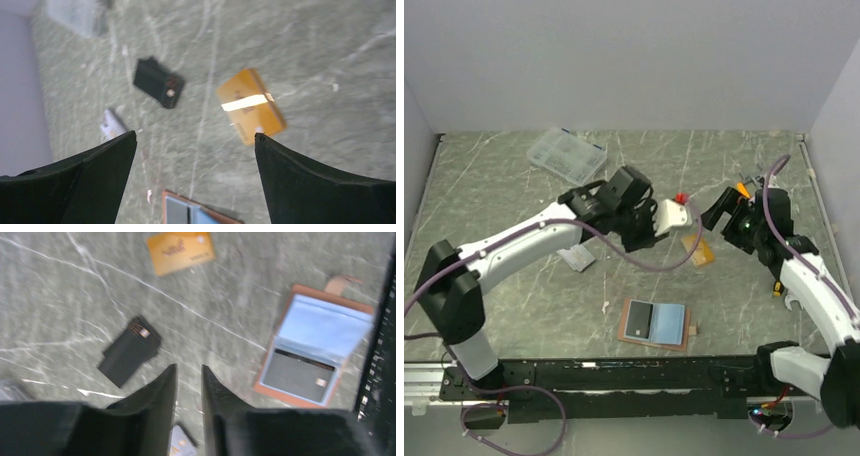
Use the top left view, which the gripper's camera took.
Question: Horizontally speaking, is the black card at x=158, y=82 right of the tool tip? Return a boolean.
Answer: False

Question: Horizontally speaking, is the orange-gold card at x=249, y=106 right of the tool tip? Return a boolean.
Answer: True

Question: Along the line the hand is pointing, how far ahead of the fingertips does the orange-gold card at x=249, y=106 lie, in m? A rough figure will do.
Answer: 0.09

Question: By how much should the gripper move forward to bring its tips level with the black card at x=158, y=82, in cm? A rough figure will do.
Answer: 18

